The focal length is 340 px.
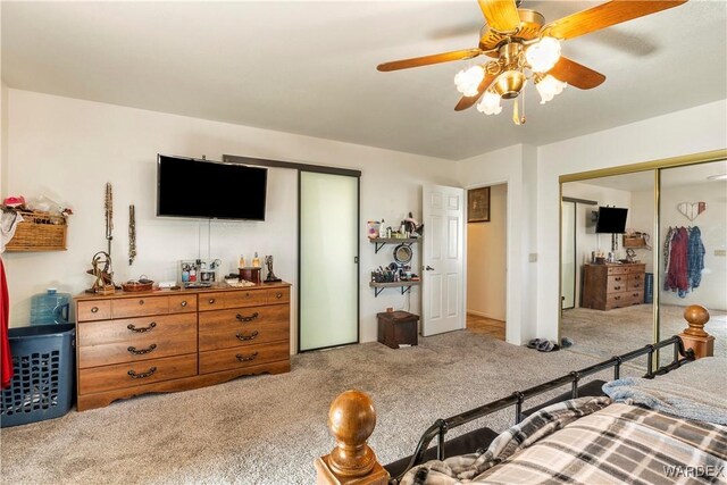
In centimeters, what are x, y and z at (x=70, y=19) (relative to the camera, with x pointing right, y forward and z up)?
(-158, 183, 120)

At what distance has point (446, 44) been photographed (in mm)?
2047

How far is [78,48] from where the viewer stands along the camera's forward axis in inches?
82.3

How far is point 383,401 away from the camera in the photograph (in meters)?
2.59

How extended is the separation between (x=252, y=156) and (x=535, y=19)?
2811 mm

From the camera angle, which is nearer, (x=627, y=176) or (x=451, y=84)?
(x=451, y=84)

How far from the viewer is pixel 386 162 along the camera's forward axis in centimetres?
437

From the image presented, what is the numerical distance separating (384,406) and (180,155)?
2.88m

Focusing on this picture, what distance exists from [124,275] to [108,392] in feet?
3.19

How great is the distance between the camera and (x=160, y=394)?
2.68 meters

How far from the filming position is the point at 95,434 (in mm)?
2127

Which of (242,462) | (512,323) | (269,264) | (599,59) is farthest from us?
(512,323)

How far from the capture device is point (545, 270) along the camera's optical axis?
4.14 metres

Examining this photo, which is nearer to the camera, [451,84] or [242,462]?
[242,462]

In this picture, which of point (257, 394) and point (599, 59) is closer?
point (599, 59)

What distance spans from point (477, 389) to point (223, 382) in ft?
7.05

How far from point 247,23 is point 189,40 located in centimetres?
42

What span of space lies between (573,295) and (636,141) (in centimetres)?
178

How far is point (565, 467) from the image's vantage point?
79 cm

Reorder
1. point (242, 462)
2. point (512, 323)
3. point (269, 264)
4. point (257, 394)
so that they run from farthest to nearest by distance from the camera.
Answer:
point (512, 323) → point (269, 264) → point (257, 394) → point (242, 462)

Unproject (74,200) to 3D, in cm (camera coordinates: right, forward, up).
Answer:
(-240, 281, 35)

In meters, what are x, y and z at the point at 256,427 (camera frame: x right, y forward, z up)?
(-0.70, 2.22, -1.21)

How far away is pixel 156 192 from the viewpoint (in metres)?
3.07
